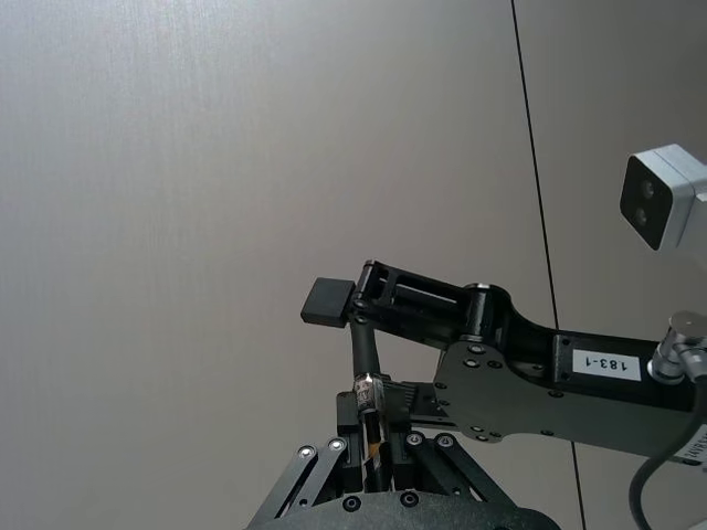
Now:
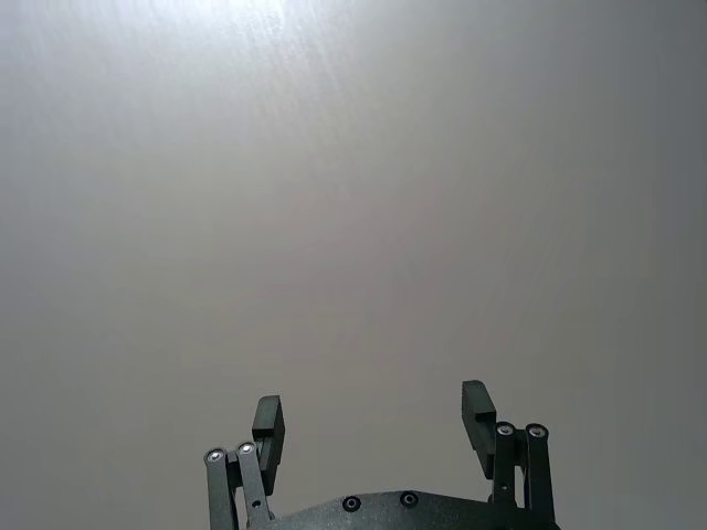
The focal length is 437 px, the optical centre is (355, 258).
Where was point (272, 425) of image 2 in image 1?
on the gripper
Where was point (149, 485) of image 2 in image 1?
out of view
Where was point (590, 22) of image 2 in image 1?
[425, 33]
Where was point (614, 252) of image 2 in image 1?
[387, 244]
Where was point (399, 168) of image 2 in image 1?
[198, 97]
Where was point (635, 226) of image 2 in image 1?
[411, 226]
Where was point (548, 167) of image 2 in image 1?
[350, 147]
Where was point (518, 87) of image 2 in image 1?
[344, 64]
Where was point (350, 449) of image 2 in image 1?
[45, 382]
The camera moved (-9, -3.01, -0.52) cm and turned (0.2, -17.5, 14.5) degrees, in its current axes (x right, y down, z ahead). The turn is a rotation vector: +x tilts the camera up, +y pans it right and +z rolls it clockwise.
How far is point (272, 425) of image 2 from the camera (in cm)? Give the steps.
Same point in image 1: it moves with the camera, so can't triangulate
Depth ≈ 16.5 cm
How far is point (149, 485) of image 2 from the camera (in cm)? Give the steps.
Same point in image 1: out of view, so can't triangulate
Depth ≈ 36.7 cm
